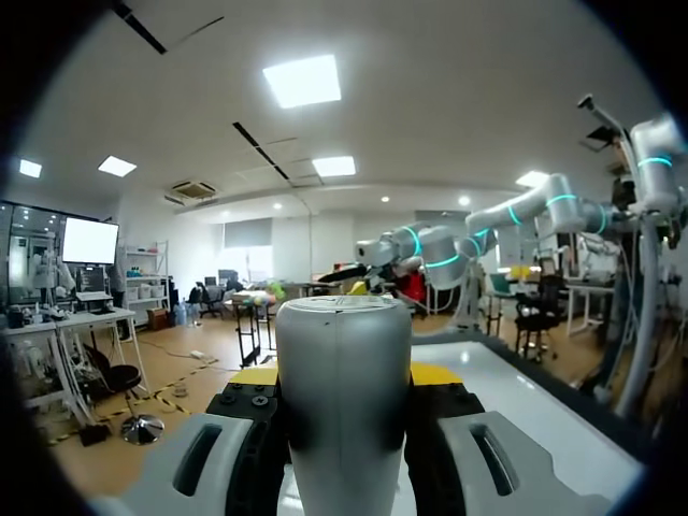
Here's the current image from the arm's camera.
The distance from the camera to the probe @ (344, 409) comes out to 0.07 m.
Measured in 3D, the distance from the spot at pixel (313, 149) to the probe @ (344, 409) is 3.14 m.
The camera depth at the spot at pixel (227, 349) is 2.58 m.
